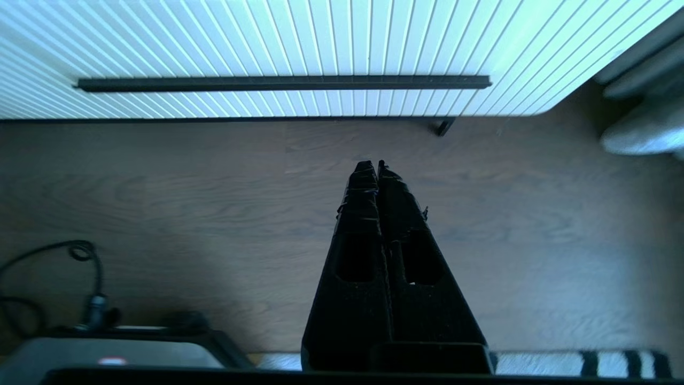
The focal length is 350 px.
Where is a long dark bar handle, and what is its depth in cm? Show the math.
Location: (284, 84)
Edge pixels: (75, 85), (490, 81)
Size in the image = sqrt((490 - 75)^2 + (85 - 81)^2) = 415 px
Real size: about 59.2 cm
Depth = focal length * real size / size in the image = 350 * 59.2 / 415 = 49.9 cm
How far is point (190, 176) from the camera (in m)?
0.75
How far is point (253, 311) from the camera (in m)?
0.69
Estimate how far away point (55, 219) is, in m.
0.74
